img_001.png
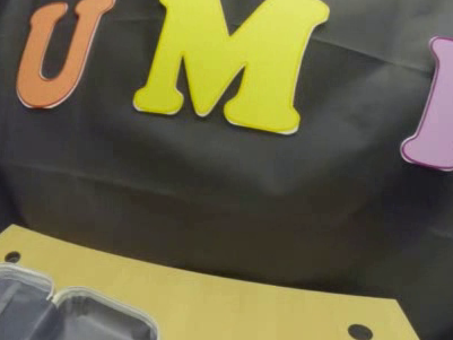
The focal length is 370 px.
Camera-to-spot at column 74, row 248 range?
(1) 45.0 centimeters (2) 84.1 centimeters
(2) 84.1 centimeters
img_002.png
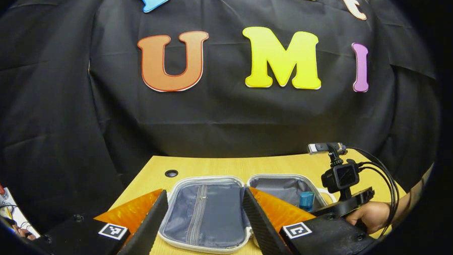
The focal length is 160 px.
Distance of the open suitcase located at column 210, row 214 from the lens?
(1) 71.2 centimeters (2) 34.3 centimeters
(2) 34.3 centimeters
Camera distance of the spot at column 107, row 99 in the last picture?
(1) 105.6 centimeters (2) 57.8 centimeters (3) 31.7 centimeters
(2) 57.8 centimeters
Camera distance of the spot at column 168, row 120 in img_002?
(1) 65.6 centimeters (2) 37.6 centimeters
(1) 65.6 centimeters
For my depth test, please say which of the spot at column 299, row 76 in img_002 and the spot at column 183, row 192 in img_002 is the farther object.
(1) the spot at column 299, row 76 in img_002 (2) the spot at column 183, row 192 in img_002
(1) the spot at column 299, row 76 in img_002
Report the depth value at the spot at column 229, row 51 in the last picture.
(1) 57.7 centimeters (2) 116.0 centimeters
(1) 57.7 centimeters
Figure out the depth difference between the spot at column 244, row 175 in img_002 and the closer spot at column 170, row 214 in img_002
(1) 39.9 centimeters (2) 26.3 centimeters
(2) 26.3 centimeters
